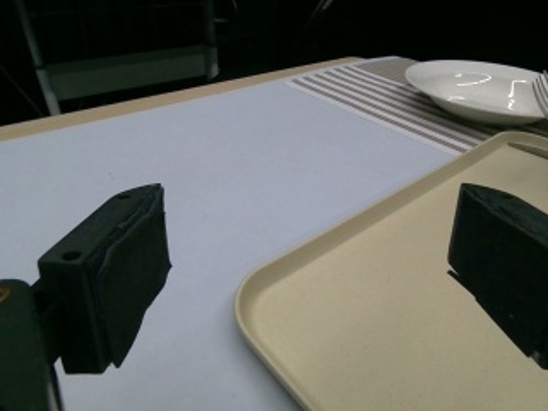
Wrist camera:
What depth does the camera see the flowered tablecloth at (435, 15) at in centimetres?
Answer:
Not found.
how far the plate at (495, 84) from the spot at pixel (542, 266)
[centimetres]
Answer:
53.5 cm.
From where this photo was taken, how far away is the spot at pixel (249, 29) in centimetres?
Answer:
200.4 cm.
